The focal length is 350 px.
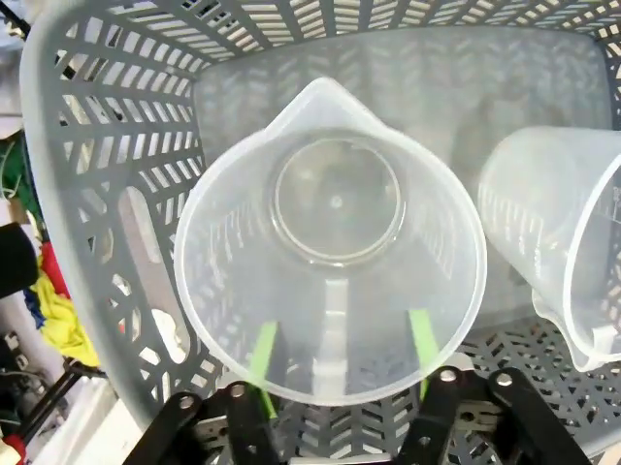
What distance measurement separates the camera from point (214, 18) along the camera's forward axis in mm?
121

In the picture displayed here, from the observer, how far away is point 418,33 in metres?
0.174

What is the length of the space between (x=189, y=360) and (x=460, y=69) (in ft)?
0.716

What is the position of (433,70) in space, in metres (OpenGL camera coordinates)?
(0.069, 0.097, -0.180)

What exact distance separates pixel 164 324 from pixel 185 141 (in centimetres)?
10.1

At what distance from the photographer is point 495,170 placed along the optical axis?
0.574 feet

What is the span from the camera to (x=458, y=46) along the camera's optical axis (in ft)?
0.569

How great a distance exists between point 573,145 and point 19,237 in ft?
4.374

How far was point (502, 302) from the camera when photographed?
22.2cm

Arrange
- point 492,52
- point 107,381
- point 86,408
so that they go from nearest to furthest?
point 492,52
point 86,408
point 107,381

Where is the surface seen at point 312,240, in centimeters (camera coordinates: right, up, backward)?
(0.0, -0.2, -20.9)

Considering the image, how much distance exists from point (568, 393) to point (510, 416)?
123 mm

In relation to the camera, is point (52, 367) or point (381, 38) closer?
point (381, 38)

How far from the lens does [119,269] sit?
0.122m

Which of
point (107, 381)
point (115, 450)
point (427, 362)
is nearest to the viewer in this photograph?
point (427, 362)

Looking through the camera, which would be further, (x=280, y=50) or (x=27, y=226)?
(x=27, y=226)

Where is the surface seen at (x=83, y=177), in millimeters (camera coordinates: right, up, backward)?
(-82, 21, -106)

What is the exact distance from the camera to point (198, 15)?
113mm

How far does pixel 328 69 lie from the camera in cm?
18.6

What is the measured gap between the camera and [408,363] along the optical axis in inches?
4.25

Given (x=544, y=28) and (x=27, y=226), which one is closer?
(x=544, y=28)

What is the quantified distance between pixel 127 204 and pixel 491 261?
21.4 cm

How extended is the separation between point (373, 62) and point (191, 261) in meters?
0.149
